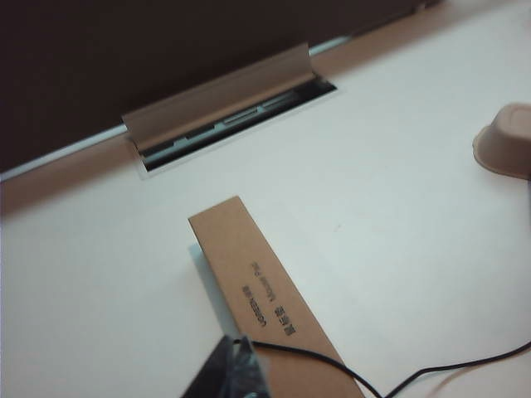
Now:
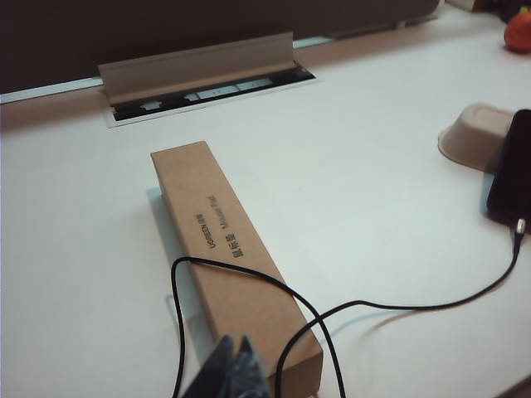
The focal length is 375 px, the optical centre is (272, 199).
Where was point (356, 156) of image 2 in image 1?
[392, 178]
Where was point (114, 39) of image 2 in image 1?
[132, 87]
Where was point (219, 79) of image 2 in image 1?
[239, 105]
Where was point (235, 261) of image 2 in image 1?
[288, 341]
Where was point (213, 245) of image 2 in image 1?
[264, 323]
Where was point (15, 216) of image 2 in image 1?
[71, 292]
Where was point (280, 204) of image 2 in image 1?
[321, 247]
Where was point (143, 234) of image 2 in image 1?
[193, 297]
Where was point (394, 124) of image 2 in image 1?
[428, 134]
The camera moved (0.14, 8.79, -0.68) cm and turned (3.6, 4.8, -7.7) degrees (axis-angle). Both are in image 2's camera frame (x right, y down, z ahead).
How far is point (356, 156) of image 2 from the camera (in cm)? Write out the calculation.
Same point in image 1: (392, 178)
Lens distortion: small
With the camera's turn undone = (392, 178) rotated by (-3.6, -4.8, 7.7) degrees = (358, 216)
Shift in y = 216 − 156 = 60 px
Pixels from centre = 216 − 199 = 17 px
Depth = (focal length × move down − pixels from centre × move ahead) ÷ shift = (375 × 8.79 − 17 × (-0.68)) ÷ 60 = (3296.25 − (-11.56)) ÷ 60 = 3307.81 ÷ 60 = 55.1 cm
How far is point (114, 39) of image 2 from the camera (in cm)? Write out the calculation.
Same point in image 1: (132, 87)
Lens distortion: small
With the camera's turn undone = (132, 87) rotated by (-3.6, -4.8, 7.7) degrees = (113, 89)
Shift in y = 89 − 39 = 50 px
Pixels from centre = 89 − 199 = -110 px
Depth = (focal length × move down − pixels from centre × move ahead) ÷ shift = (375 × 8.79 − (-110) × (-0.68)) ÷ 50 = (3296.25 − 74.8) ÷ 50 = 3221.45 ÷ 50 = 64.4 cm
